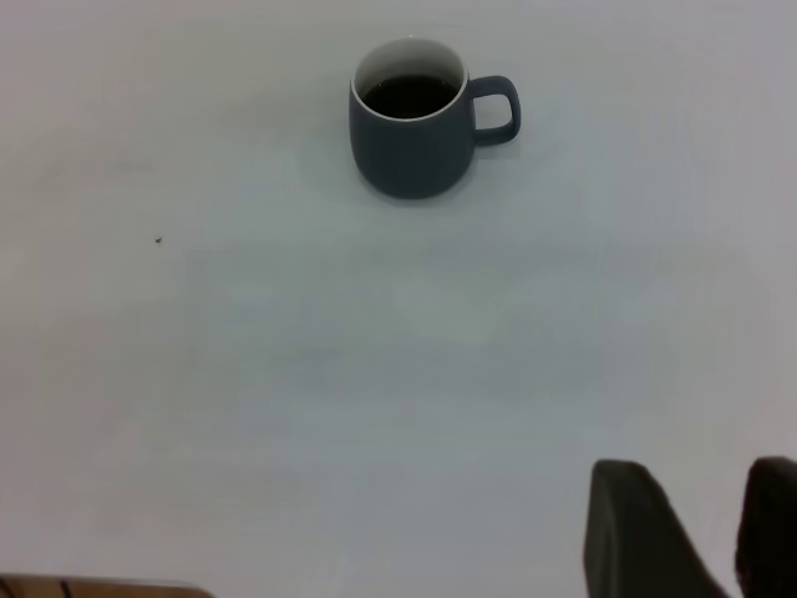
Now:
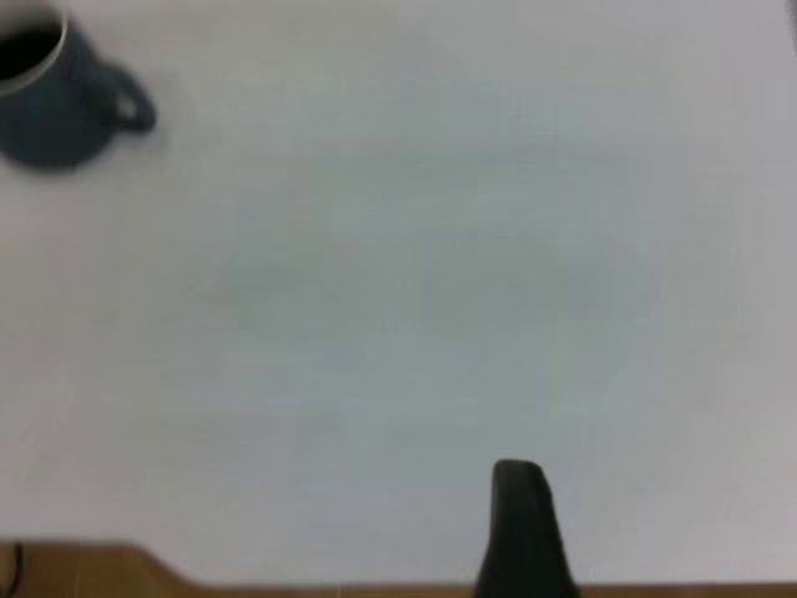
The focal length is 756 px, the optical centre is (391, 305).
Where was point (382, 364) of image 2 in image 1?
[437, 433]
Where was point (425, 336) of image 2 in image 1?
[478, 407]
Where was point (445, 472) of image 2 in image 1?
[497, 543]
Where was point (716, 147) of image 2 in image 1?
[765, 233]
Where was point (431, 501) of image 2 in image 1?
[483, 572]
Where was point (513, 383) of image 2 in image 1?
[566, 456]
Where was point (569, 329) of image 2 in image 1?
[622, 404]
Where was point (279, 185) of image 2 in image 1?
[342, 260]
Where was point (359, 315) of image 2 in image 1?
[414, 385]
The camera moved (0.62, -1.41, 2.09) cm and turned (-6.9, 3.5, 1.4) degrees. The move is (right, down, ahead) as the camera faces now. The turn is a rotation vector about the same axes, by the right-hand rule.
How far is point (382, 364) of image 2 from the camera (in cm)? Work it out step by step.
In image 1: (437, 433)
Lens distortion: small
Corrected for the turn = (437, 433) rotated by (6.9, -3.5, -1.4) degrees = (392, 340)
Disparity in y = 340 - 364 = -24 px
Pixels from centre = 340 - 305 = 35 px
Depth = (focal length * move down - pixels from centre * move ahead) / disparity = (756 * (-1.41) - 35 * 2.09) / (-24) = (-1065.96 - 73.15) / (-24) = -1139.11 / (-24) = 47.5 cm
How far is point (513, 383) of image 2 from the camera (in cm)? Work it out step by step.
In image 1: (566, 456)
Lens distortion: small
Corrected for the turn = (566, 456) rotated by (6.9, -3.5, -1.4) degrees = (518, 358)
Disparity in y = 358 - 383 = -25 px
Pixels from centre = 358 - 305 = 53 px
Depth = (focal length * move down - pixels from centre * move ahead) / disparity = (756 * (-1.41) - 53 * 2.09) / (-25) = (-1065.96 - 110.77) / (-25) = -1176.73 / (-25) = 47.1 cm
